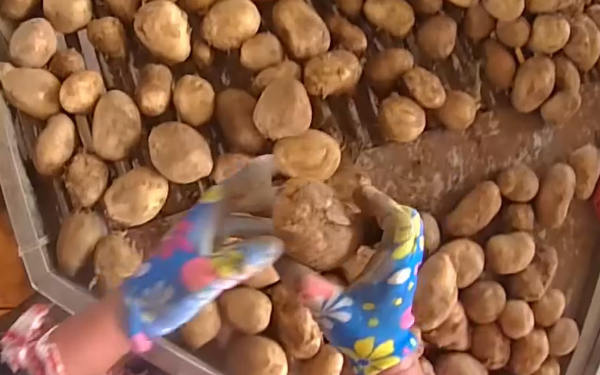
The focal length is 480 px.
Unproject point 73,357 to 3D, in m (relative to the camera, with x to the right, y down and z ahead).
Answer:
(-0.156, 0.118, 0.290)

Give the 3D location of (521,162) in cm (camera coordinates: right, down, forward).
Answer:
(30.7, -3.8, 61.2)

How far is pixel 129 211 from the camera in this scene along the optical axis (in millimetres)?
486

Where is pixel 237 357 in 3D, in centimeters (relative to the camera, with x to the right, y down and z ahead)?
(-6.5, 18.3, 49.0)

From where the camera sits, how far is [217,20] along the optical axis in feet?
1.695

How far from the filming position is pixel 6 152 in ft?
1.511

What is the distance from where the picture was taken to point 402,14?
1.813ft

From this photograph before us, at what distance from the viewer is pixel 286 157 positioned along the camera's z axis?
51.1cm

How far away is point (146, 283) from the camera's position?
311 mm

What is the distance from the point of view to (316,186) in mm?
329

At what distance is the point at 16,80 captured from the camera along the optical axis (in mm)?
465

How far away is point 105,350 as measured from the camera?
301 millimetres
